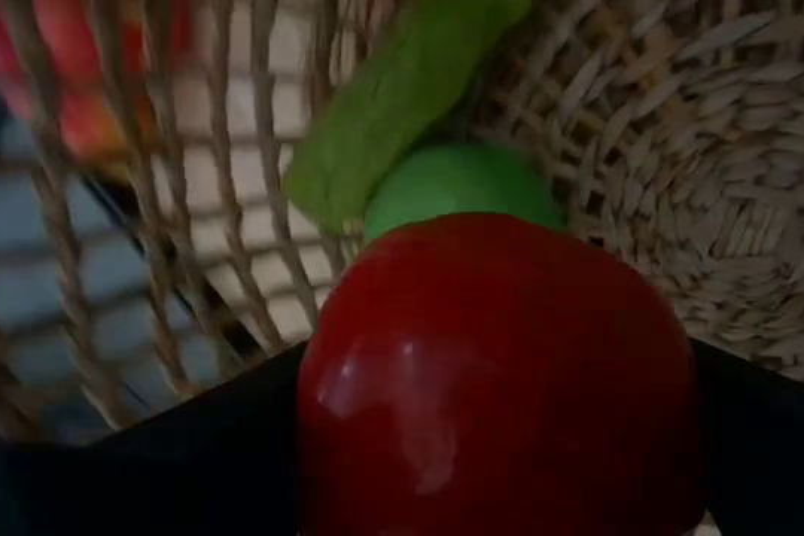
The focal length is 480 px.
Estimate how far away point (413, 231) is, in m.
0.08
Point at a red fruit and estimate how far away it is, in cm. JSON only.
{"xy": [498, 404], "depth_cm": 6.7}
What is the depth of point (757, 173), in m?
0.18
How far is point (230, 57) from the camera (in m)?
0.19
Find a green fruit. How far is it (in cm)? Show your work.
Pixel: (451, 179)
Edge pixels: (376, 195), (542, 185)
Size in pixels = sqrt((542 - 376)^2 + (195 - 185)^2) = 166 px
Actual size: about 6.5 cm
Distance = focal length * actual size / size in pixels = 480 * 6.5 / 166 = 18.8 cm
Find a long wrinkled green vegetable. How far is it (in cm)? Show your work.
Pixel: (405, 88)
Edge pixels: (365, 63), (435, 121)
Size in pixels = sqrt((435 - 365)^2 + (121 - 63)^2) = 91 px
Actual size: about 3.4 cm
Distance = focal length * actual size / size in pixels = 480 * 3.4 / 91 = 17.9 cm
